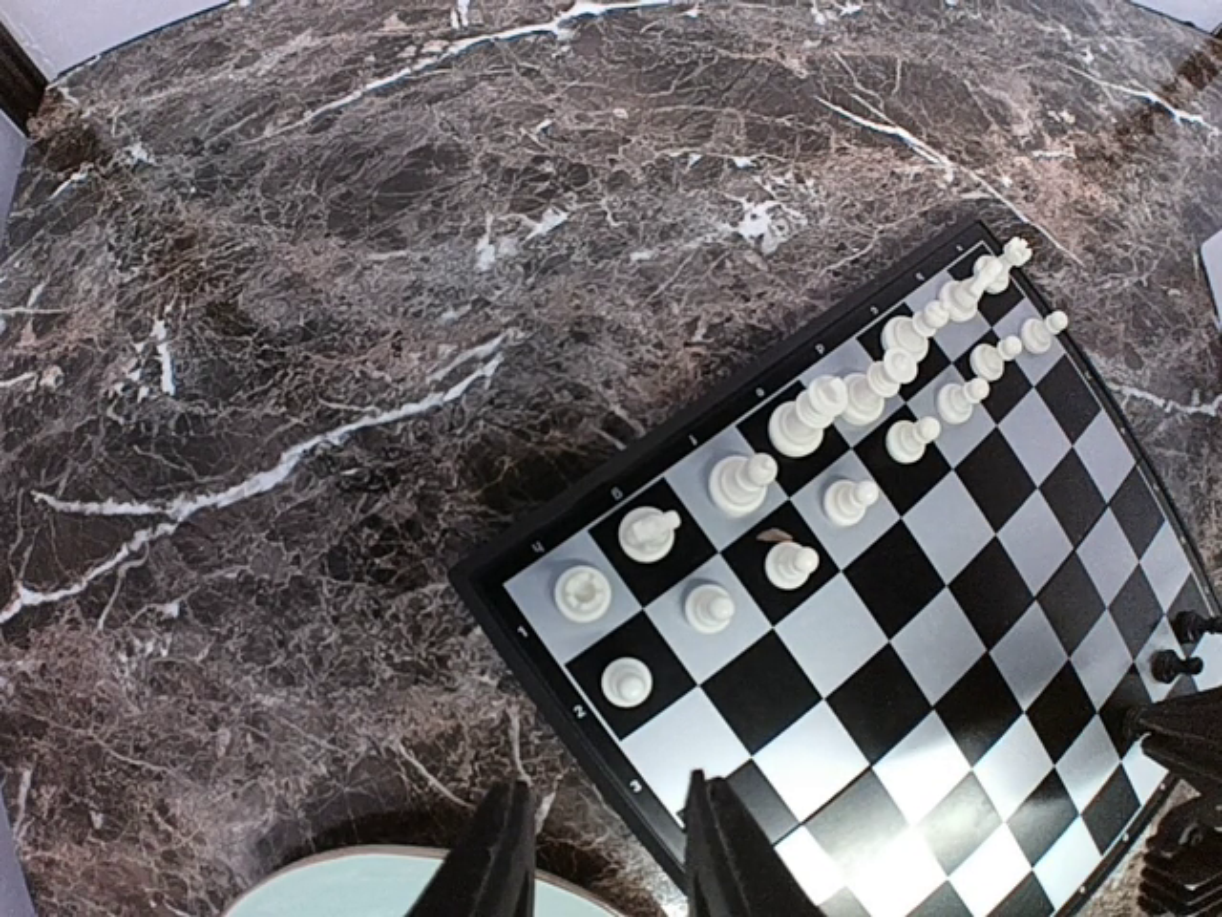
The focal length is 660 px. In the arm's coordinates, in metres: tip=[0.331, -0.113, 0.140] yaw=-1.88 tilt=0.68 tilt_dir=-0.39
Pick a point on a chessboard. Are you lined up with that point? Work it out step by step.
Chessboard: at (909, 705)
Going straight down, the gripper lands at: (584, 719)
Error right in the image ≈ 0.116 m
Error up in the image ≈ -0.005 m, ignoring height (the point only appears above the landing spot because of the viewpoint)
Image right, in the arm's axes = (cos(yaw), sin(yaw)) = (cos(-1.88), sin(-1.88)) = (-0.304, -0.953)
Image up, in the arm's axes = (-sin(yaw), cos(yaw)) = (0.953, -0.304)
Move = error right × image right + error up × image up = 0.116 × (-0.304, -0.953) + (-0.005) × (0.953, -0.304) = (-0.040, -0.109) m
New position = tip + move = (0.331, -0.113) + (-0.040, -0.109) = (0.291, -0.222) m
Distance to move = √((-0.040)² + (-0.109)²) = 0.116 m
Lined up (within 0.02 m)? 0.116 ≥ 0.02, so no
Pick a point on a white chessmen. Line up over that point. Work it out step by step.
White chessmen: at (646, 530)
Going straight down, the gripper lands at: (584, 719)
Error right in the image ≈ 0.018 m
Error up in the image ≈ 0.058 m
Image right, in the arm's axes = (cos(yaw), sin(yaw)) = (cos(-1.88), sin(-1.88)) = (-0.304, -0.953)
Image up, in the arm's axes = (-sin(yaw), cos(yaw)) = (0.953, -0.304)
Move = error right × image right + error up × image up = 0.018 × (-0.304, -0.953) + 0.058 × (0.953, -0.304) = (0.050, -0.035) m
New position = tip + move = (0.331, -0.113) + (0.050, -0.035) = (0.381, -0.148) m
Distance to move = √(0.050² + (-0.035)²) = 0.061 m
Lined up before the move (within 0.02 m)? 0.061 ≥ 0.02, so no
